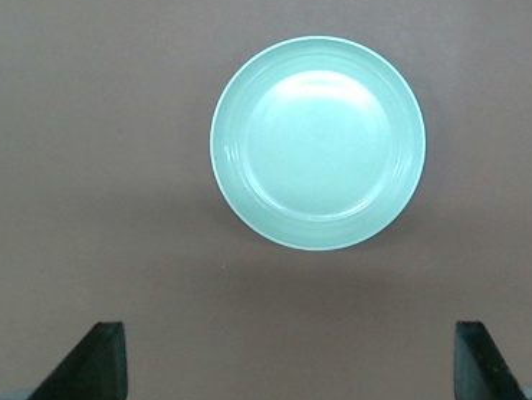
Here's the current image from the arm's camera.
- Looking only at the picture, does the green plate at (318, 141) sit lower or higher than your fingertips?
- higher
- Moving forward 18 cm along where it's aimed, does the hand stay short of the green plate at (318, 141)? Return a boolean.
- true
